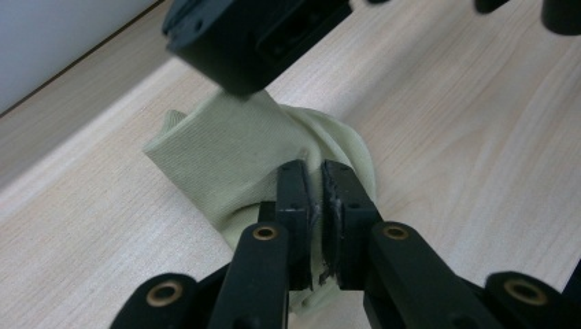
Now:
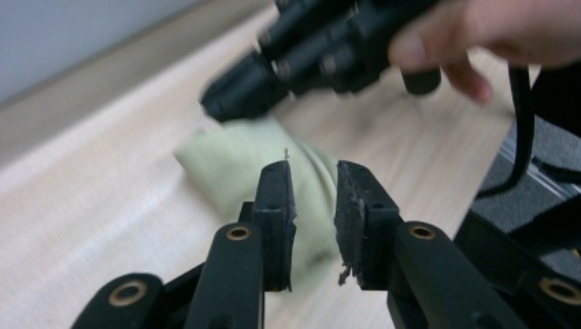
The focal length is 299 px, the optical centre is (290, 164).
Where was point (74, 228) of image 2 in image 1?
[73, 262]
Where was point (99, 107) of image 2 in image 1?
[98, 111]
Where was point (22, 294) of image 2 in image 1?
out of view
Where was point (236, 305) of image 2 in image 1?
on the gripper
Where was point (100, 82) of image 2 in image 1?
[99, 80]
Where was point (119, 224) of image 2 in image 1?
[122, 256]
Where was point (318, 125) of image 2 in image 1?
[368, 110]
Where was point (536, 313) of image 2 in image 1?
on the gripper
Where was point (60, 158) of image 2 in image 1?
[57, 177]
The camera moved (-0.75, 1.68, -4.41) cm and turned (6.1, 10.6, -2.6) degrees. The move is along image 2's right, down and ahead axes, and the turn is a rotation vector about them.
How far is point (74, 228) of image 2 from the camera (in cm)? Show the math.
Match in image 1: (73, 262)
Lens distortion: small
With the camera's turn undone = (73, 262) rotated by (-6.1, -10.6, 2.6) degrees = (-46, 307)
Parallax in x = -46 - 74 = -120 px
Pixels from centre = -46 - 290 = -336 px
Depth = (focal length * move right - pixels from centre * move ahead) / parallax = (299 * (-0.75) - (-336) * (-4.41)) / (-120) = (-224.25 - 1481.76) / (-120) = -1706.01 / (-120) = 14.2 cm
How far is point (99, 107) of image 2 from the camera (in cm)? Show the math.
Match in image 1: (98, 111)
Lens distortion: small
With the camera's turn undone = (98, 111) rotated by (-6.1, -10.6, 2.6) degrees = (15, 127)
Parallax in x = 15 - 99 = -84 px
Pixels from centre = 15 - 290 = -275 px
Depth = (focal length * move right - pixels from centre * move ahead) / parallax = (299 * (-0.75) - (-275) * (-4.41)) / (-84) = (-224.25 - 1212.75) / (-84) = -1437 / (-84) = 17.1 cm
